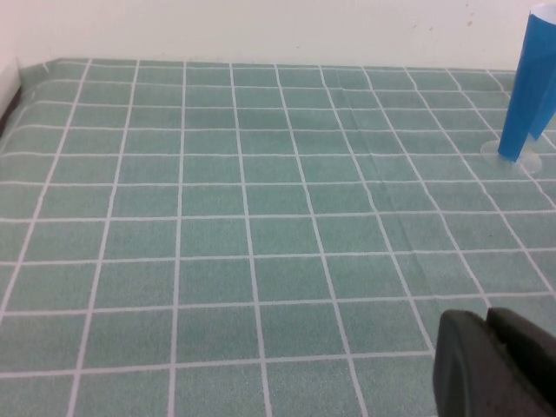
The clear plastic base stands 0.020 meters high.
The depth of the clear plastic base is 0.473 meters.
